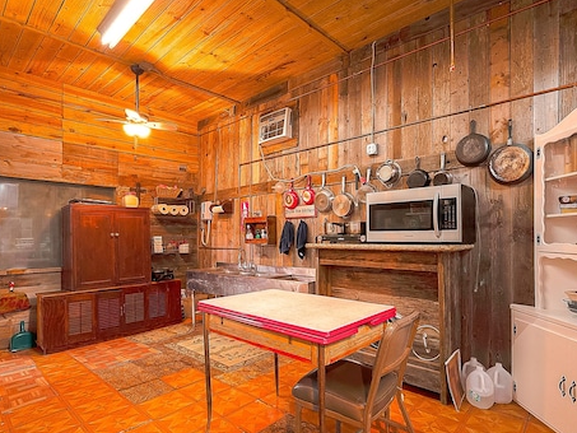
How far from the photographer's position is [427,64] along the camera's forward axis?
128 inches

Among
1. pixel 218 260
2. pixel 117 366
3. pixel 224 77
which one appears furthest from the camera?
pixel 218 260

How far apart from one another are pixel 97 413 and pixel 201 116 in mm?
4627

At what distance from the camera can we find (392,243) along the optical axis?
3.09 meters

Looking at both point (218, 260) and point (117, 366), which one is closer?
point (117, 366)

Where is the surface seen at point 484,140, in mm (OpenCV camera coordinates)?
(1699, -657, 2828)

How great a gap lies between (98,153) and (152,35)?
90.3 inches

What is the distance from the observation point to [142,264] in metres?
4.98

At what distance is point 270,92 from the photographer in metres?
4.94

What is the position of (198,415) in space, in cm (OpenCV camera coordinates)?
(-65, 146, 263)

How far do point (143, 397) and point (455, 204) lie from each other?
300 cm

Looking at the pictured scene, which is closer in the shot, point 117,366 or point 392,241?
point 392,241

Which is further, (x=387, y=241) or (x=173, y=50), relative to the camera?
(x=173, y=50)

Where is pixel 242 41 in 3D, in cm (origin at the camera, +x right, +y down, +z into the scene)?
(-48, -191, 369)

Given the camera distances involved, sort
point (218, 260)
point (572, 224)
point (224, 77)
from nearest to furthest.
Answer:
point (572, 224), point (224, 77), point (218, 260)

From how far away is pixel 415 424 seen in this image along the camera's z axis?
7.85 ft

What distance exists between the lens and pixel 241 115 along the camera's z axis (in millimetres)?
5405

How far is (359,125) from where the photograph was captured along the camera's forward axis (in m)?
3.83

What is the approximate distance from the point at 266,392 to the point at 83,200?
3.53 metres

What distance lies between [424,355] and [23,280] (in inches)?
188

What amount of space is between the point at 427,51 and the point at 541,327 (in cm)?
262

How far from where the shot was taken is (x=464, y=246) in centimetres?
264

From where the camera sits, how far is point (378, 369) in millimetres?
1600
